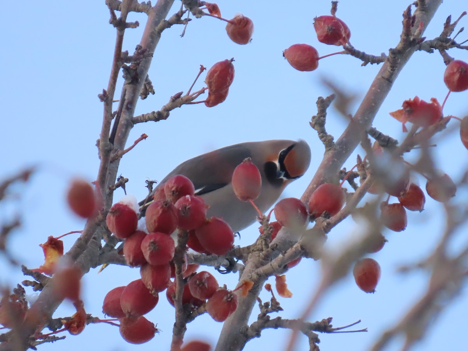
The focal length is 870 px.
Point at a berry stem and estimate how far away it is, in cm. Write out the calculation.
Position in the image: (196, 78)
Edges: (187, 94), (203, 66)
Size in the image = √((203 - 187)² + (94 - 66)²) = 32 px
Actual size ≈ 2.6 cm
Distance from the camera = focal length × actual size / size in the image = 870 × 2.6 / 32 = 70.7 cm
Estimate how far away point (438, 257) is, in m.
0.384
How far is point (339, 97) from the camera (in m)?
0.393
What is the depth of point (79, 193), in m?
0.528
